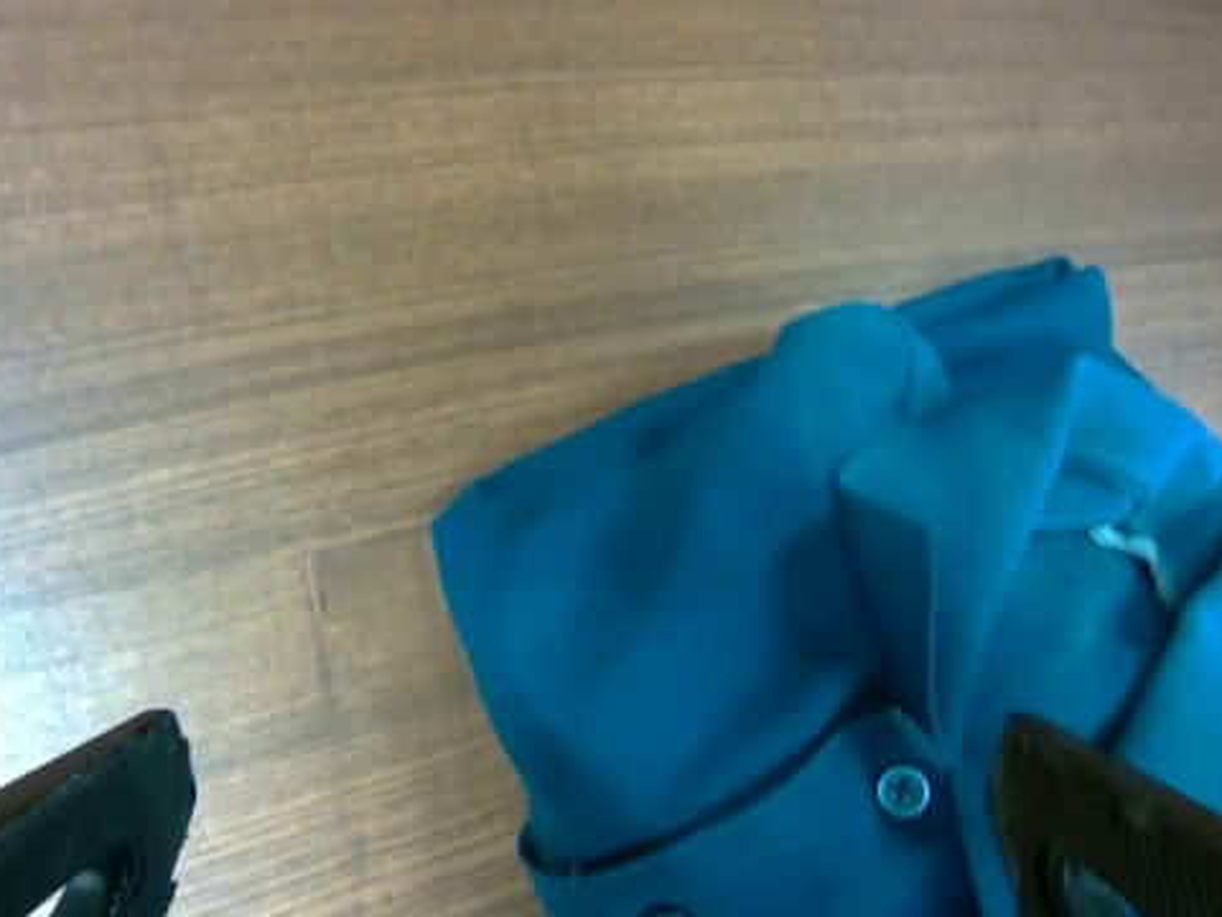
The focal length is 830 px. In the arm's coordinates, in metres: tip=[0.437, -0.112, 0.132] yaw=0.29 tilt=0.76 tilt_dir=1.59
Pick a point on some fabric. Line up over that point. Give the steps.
Fabric: at (910, 536)
Spot straight below the gripper: (464, 713)
Gap right in the image ≈ 0.097 m
Gap up in the image ≈ 0.043 m
Image right, in the arm's axes = (cos(yaw), sin(yaw)) = (cos(0.29), sin(0.29)) = (0.958, 0.286)
Image up, in the arm's axes = (-sin(yaw), cos(yaw)) = (-0.286, 0.958)
Move = gap right × image right + gap up × image up = 0.097 × (0.958, 0.286) + 0.043 × (-0.286, 0.958) = (0.081, 0.069) m
Goal = tip + move = (0.437, -0.112) + (0.081, 0.069) = (0.518, -0.043) m
Distance to move = √(0.081² + 0.069²) = 0.106 m
Lined up already (within 0.02 m)? 0.106 ≥ 0.02, so no
